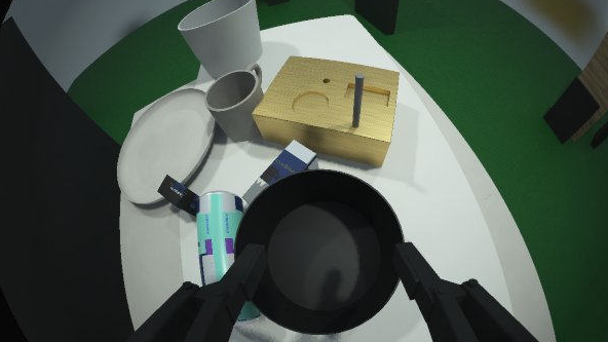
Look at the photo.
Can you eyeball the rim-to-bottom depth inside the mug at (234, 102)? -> Around 6.3 cm.
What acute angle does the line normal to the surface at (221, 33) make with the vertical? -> Around 84°.
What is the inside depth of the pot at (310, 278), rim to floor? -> Around 7.2 cm.
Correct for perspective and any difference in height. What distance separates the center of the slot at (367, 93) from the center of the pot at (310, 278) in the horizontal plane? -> Around 17.9 cm.
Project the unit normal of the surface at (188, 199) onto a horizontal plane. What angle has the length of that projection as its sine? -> Around 90°.
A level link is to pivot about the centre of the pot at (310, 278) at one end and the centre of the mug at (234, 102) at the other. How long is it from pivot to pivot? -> Around 21.6 cm.
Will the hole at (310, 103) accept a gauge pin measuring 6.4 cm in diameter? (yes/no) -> No.
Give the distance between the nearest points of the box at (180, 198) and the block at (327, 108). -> Around 11.0 cm.
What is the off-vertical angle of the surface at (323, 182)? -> Around 1°.
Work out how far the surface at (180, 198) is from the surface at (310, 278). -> Around 15.8 cm.
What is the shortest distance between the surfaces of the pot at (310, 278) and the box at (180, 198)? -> Around 8.6 cm.
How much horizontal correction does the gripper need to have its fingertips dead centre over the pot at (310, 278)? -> Around 1.2 cm.
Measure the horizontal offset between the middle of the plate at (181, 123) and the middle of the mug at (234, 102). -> Around 15.0 cm.
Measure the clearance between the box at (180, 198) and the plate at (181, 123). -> Around 0.5 cm.
